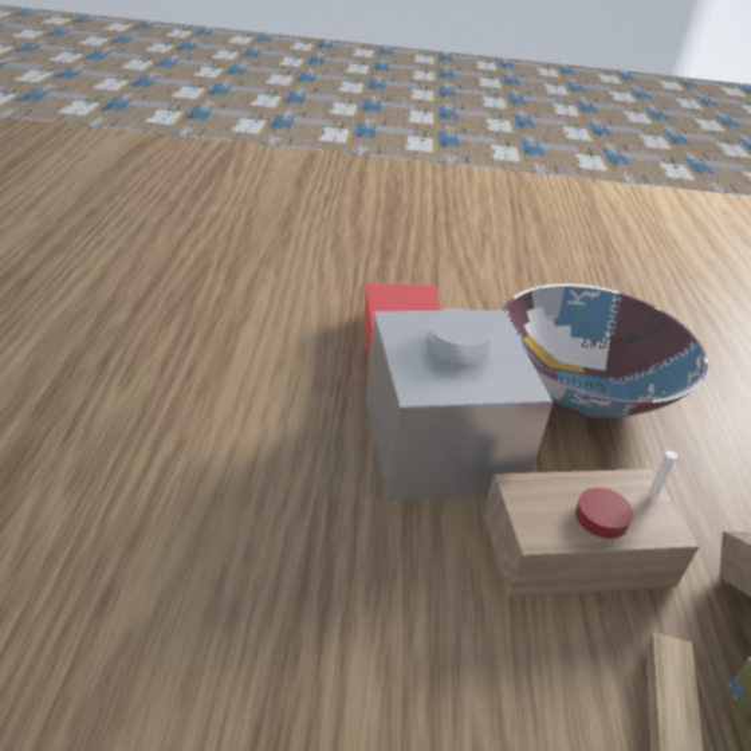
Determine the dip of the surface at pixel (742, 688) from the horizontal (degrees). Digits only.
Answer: 90
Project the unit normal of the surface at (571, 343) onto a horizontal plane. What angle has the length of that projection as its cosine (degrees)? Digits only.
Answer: 46
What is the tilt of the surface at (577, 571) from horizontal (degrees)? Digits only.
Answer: 90
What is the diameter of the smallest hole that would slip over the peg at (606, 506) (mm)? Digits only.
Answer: 26
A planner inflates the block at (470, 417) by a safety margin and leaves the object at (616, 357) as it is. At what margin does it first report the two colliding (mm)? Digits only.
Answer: 4
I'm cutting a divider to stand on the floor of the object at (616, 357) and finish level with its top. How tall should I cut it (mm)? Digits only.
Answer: 42
